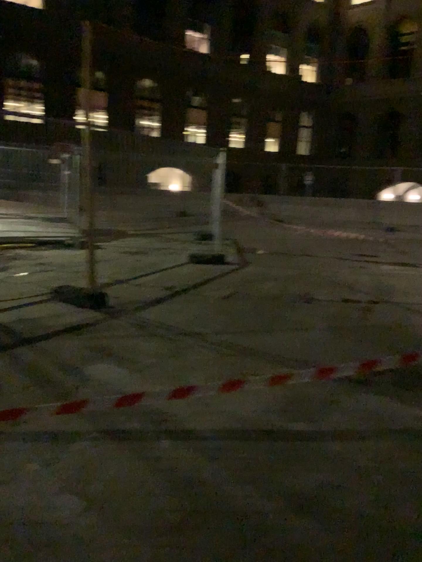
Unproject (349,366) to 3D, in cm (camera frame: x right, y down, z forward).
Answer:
(111, 73, 371)

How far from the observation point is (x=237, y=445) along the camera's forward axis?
2527 mm

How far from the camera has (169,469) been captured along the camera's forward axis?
89.8 inches

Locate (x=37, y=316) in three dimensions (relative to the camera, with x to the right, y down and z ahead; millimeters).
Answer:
(-1677, 401, 4543)

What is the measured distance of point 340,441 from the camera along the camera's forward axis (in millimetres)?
2625

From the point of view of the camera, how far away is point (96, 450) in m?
2.43

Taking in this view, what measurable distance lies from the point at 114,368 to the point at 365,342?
227cm

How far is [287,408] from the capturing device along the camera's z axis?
9.87 feet

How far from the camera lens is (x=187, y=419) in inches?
110

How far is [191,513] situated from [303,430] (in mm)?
975

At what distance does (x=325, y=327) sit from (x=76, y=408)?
2616 mm

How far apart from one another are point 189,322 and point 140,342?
71 cm

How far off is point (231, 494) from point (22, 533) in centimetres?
88

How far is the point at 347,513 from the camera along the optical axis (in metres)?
2.03

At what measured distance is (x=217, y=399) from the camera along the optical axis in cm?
310

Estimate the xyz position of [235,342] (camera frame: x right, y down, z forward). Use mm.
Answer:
(220, 596, 4121)

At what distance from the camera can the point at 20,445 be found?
2469 mm

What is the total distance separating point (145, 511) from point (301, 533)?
2.15ft
